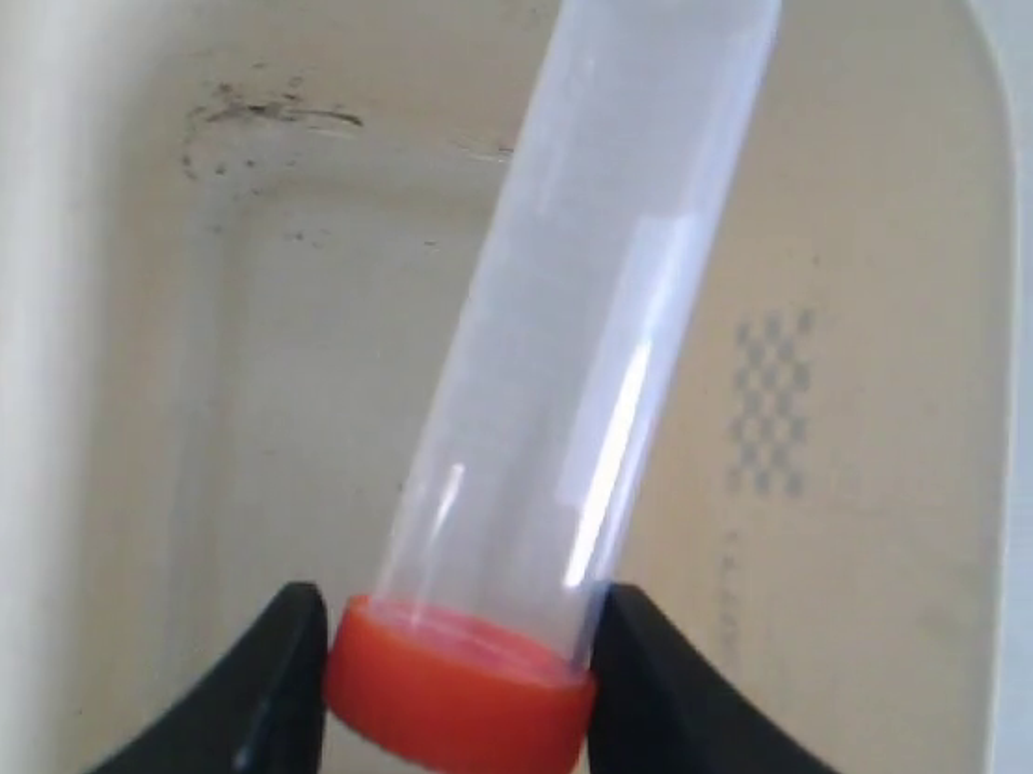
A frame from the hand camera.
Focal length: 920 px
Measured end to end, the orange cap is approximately 1.2 inches.
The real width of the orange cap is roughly 0.7 inches.
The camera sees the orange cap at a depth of 3.7 inches.
